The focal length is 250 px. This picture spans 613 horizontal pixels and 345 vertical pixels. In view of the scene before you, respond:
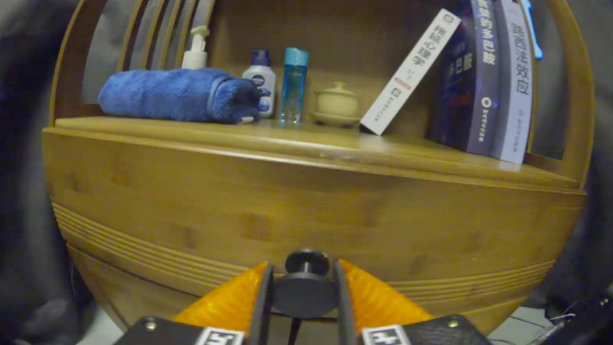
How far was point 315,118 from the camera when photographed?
0.381 meters

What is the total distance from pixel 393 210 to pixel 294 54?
1.078 feet

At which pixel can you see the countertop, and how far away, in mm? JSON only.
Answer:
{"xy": [338, 147], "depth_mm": 149}

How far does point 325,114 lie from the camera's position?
0.370m

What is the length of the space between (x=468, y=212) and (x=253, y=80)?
1.237ft

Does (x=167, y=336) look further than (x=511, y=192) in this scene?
No

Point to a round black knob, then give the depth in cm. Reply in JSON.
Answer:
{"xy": [304, 284], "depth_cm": 11.6}

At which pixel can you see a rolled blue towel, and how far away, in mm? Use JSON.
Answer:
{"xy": [175, 95], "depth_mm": 200}

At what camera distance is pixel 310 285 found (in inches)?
4.57

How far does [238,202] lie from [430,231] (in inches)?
4.82

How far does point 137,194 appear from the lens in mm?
150

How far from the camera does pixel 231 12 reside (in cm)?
42.3

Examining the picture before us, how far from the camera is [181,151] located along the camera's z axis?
14.2 cm

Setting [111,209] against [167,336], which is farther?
[111,209]

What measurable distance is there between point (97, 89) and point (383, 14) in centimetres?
67.1

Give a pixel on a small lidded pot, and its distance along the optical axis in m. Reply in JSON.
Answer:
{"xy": [337, 101], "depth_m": 0.361}

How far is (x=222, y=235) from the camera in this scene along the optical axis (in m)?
0.154

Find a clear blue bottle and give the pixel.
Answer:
(294,84)

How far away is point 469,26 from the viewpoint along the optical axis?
22.4 cm

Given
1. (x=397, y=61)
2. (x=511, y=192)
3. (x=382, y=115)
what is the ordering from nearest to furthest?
(x=511, y=192) → (x=382, y=115) → (x=397, y=61)

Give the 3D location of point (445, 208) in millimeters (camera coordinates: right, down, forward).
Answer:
(87, 26, 142)

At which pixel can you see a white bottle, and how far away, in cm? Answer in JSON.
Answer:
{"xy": [261, 79], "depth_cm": 39.2}

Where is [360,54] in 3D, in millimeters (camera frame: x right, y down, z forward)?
(104, -264, 438)
